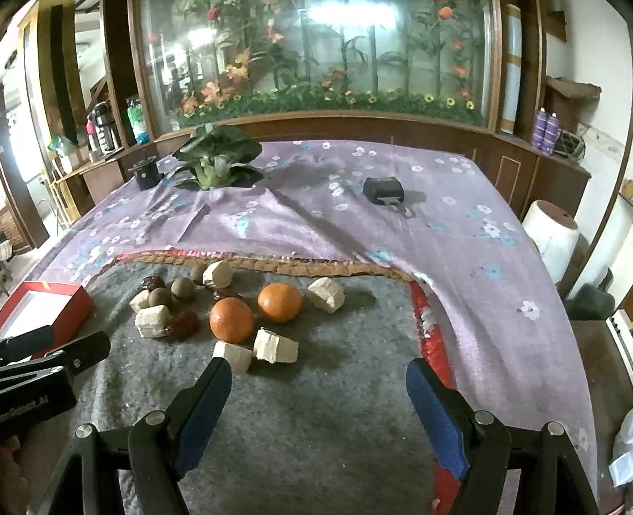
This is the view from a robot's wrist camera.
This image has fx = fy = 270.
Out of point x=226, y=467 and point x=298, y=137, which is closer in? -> point x=226, y=467
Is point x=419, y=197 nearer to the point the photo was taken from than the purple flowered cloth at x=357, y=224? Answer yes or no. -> no
